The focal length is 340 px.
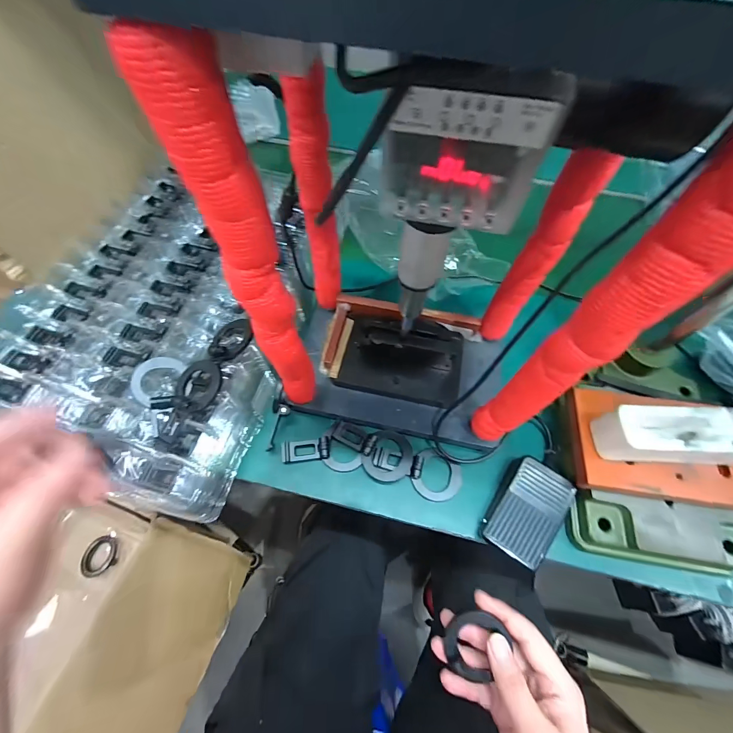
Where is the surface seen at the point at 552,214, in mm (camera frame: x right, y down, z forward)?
(152, -124, 276)

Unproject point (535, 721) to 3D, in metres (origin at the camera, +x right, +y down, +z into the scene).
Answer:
(0.124, 0.260, 0.248)

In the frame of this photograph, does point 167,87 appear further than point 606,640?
No

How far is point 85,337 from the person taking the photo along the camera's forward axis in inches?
16.08

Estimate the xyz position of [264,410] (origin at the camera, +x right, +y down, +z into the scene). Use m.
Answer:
(-0.122, 0.053, 0.403)

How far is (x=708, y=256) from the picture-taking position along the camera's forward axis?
13.2 cm

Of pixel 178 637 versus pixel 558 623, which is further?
pixel 558 623

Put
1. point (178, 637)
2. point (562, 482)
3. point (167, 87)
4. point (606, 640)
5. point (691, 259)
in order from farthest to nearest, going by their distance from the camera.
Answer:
point (606, 640)
point (178, 637)
point (562, 482)
point (691, 259)
point (167, 87)

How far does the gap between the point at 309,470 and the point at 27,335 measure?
0.372 meters

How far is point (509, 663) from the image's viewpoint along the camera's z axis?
0.277 meters

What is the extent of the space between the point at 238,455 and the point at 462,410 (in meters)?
0.257

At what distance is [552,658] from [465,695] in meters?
0.081

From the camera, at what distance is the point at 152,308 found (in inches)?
17.20

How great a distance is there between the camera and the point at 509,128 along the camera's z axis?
0.433 ft

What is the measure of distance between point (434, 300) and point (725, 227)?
0.342 meters

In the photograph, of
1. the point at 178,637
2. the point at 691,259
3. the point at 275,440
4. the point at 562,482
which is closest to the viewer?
the point at 691,259

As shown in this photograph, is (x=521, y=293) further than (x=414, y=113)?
Yes

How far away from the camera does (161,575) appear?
494 millimetres

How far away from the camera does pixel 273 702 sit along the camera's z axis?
0.389 meters

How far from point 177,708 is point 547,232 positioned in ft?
2.451

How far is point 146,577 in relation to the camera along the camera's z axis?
1.578ft

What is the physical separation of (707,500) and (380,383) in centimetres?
37.4

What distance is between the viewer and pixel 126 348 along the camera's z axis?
1.378 ft
